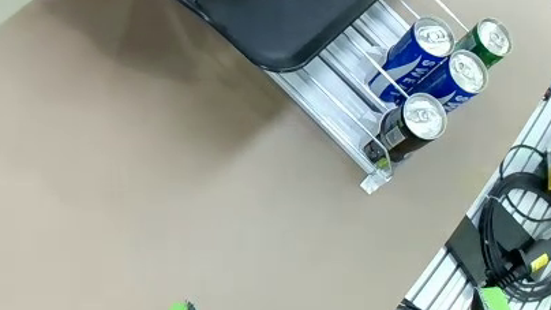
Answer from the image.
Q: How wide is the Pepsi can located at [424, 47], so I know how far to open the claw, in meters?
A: about 0.048 m
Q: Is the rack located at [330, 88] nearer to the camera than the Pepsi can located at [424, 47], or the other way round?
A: the Pepsi can
